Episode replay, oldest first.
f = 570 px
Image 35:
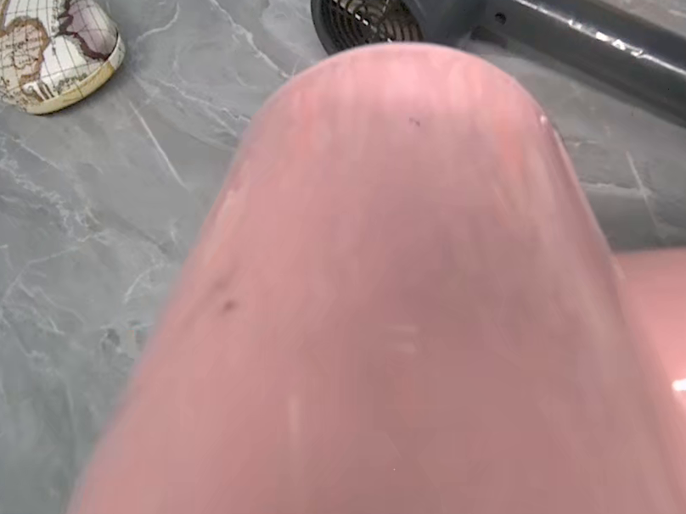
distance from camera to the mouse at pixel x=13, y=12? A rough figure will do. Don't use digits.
Twenty-eight centimetres
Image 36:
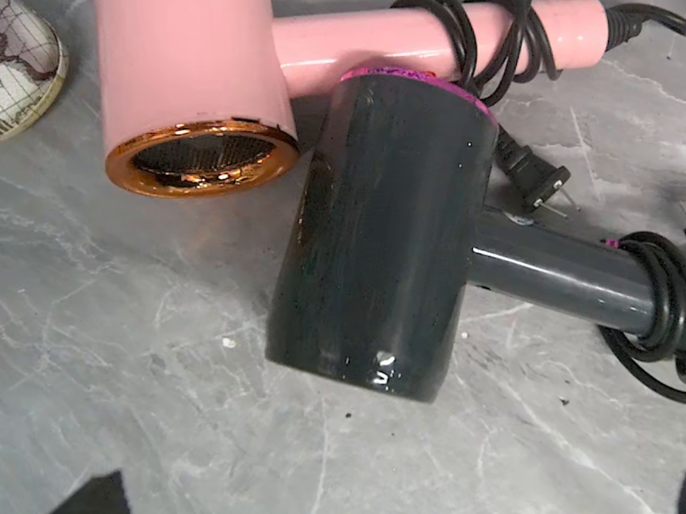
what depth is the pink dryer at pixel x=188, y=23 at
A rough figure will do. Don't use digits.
Twenty-two centimetres
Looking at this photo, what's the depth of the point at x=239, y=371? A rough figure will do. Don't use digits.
Twenty-six centimetres
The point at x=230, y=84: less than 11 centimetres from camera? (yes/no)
No
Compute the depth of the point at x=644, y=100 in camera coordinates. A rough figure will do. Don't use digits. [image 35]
Twenty-six centimetres
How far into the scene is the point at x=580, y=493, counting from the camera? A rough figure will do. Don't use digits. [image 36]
Twenty-six centimetres
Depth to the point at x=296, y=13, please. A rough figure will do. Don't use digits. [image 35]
Thirty-two centimetres
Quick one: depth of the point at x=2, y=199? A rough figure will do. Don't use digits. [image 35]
Twenty-seven centimetres
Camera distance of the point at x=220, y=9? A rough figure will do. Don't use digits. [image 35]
Thirty-three centimetres
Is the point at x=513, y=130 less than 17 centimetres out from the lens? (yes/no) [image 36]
No
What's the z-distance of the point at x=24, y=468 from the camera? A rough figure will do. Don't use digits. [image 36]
Twenty-six centimetres
